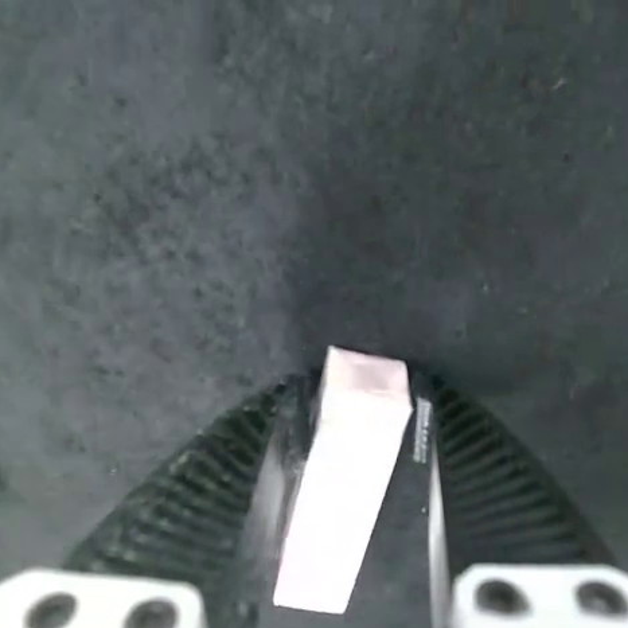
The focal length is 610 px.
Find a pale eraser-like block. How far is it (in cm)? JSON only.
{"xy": [344, 498], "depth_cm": 12.3}
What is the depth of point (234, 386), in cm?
12.4
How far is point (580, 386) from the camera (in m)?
0.119
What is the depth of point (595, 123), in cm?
9.4
